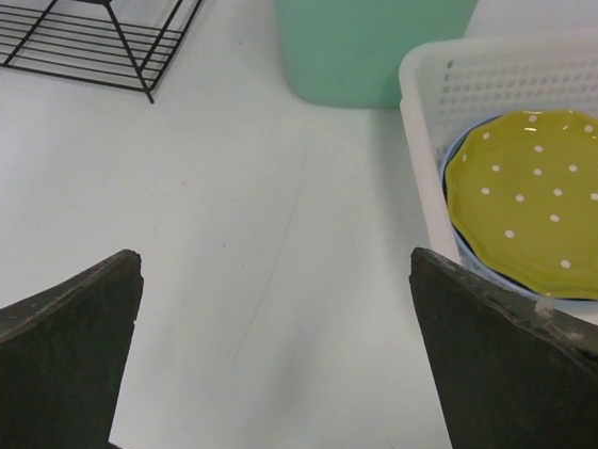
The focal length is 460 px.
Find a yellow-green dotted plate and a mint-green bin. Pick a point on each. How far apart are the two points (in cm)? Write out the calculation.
Yellow-green dotted plate: pixel (572, 212), depth ~ 40.3 cm
Mint-green bin: pixel (368, 1), depth ~ 36.8 cm
Gap in the image plane ~ 25.4 cm
Depth gap = 40.3 - 36.8 = 3.5 cm
Distance = sqrt(gap in the image plane**2 + depth gap**2) = sqrt(25.4**2 + 3.5**2) = 25.6 cm
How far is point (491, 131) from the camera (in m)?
0.448
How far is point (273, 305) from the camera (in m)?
0.417
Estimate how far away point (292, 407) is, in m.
0.378
